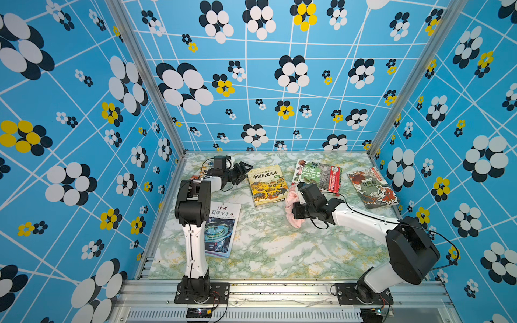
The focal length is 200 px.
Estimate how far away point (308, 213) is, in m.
0.76
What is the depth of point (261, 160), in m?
1.18
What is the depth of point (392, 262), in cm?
47.8
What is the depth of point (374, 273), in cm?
59.8
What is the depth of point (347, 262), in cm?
82.4
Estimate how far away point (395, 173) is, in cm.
105.0
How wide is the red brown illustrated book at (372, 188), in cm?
17.0
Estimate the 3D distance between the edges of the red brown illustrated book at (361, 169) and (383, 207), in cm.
22.8
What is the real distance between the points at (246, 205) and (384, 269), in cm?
62.2
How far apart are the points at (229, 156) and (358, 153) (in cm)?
77.4
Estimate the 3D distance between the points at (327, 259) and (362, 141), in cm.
73.6
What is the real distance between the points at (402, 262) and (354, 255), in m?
0.43
